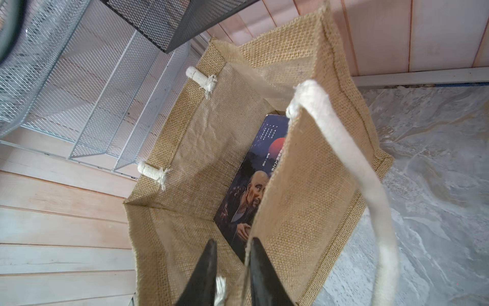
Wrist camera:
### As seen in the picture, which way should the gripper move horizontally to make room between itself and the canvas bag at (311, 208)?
left

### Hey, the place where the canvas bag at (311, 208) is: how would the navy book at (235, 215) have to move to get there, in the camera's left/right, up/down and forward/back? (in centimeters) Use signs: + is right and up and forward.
(7.6, 4.0, -10.0)

